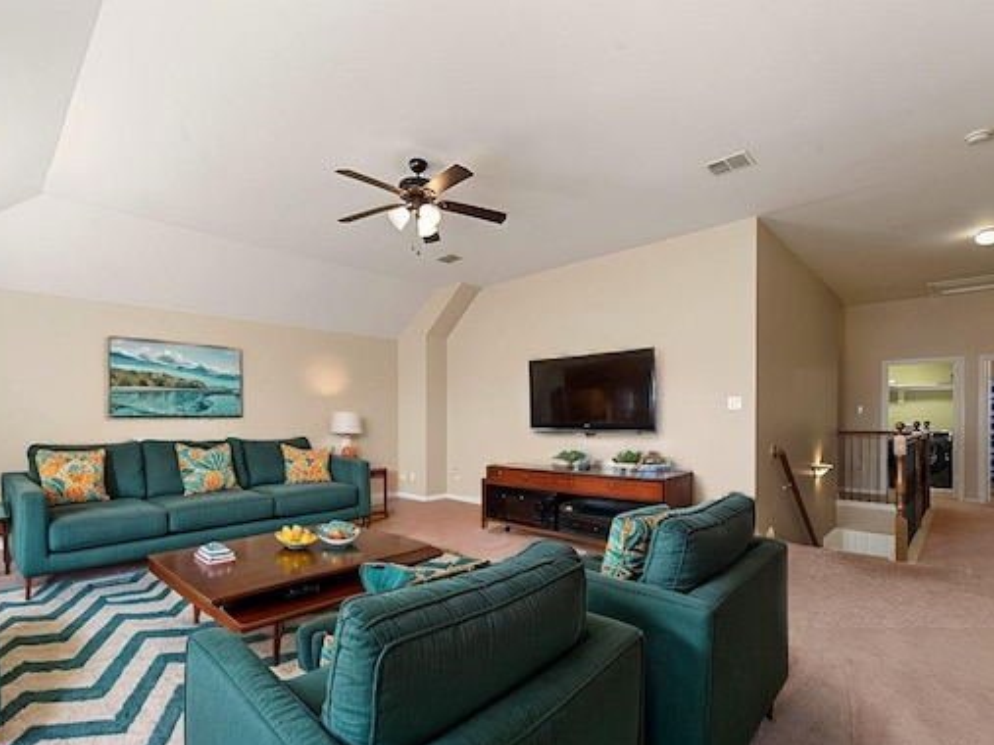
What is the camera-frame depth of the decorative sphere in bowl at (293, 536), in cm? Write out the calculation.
Edges: (276, 538), (317, 535)
True size across the view ≈ 23.3 cm
Size in the image = sqrt((317 - 276)^2 + (538 - 535)^2) = 41 px
Focal length ≈ 530 px
Distance = focal length * true size / size in the image = 530 * 23.3 / 41 = 301.2 cm
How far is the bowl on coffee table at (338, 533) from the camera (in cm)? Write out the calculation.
Edges: (316, 529), (360, 534)
True size across the view ≈ 25.7 cm
Size in the image = sqrt((360 - 316)^2 + (534 - 529)^2) = 44 px
Distance = focal length * true size / size in the image = 530 * 25.7 / 44 = 309.6 cm
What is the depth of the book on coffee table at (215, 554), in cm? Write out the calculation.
Edges: (195, 557), (233, 551)
True size across the view ≈ 20.3 cm
Size in the image = sqrt((233 - 195)^2 + (557 - 551)^2) = 38 px
Distance = focal length * true size / size in the image = 530 * 20.3 / 38 = 283.1 cm
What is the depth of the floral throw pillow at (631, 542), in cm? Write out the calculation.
Edges: (656, 505), (621, 580)
True size across the view ≈ 26.2 cm
Size in the image = sqrt((656 - 621)^2 + (580 - 505)^2) = 83 px
Distance = focal length * true size / size in the image = 530 * 26.2 / 83 = 167.3 cm
